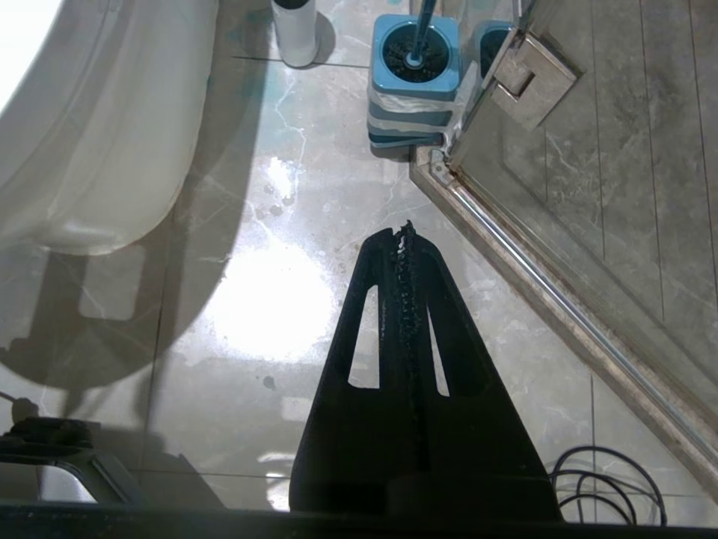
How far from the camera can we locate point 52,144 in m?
0.31

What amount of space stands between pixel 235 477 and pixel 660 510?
0.54m

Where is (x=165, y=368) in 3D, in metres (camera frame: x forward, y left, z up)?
(0.631, 0.252, -0.130)

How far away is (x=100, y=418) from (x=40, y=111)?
1.535 feet

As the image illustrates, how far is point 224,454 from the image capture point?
0.61m

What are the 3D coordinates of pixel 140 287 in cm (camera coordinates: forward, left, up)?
(65.1, 29.3, -2.5)

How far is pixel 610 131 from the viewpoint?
1.375 feet

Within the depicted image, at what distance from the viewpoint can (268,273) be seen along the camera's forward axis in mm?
665

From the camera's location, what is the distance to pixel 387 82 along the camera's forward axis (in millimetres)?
554

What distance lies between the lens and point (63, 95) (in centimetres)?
28.6

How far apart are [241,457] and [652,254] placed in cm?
52.3

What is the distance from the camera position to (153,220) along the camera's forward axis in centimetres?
66.7

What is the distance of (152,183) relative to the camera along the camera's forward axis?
24.56 inches

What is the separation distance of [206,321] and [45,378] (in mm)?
216

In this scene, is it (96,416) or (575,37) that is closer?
(575,37)

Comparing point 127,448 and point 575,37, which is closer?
point 575,37

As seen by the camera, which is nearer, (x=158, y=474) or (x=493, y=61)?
(x=493, y=61)

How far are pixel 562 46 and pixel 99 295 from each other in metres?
0.61

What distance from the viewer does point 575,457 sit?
62.6 cm

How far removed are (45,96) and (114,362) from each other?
1.460ft

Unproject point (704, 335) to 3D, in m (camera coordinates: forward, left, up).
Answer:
(0.498, -0.352, -0.068)
